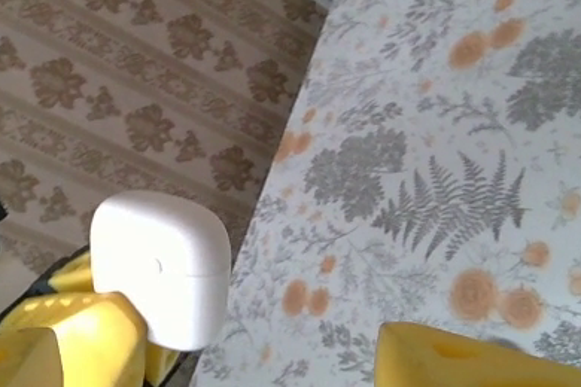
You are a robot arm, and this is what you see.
Along the approach vector, what's the offset from the TCP to the case at (x=164, y=267)?
about 6 centimetres
So is the case at (x=164, y=267) left of the fingers, or right of them?
left
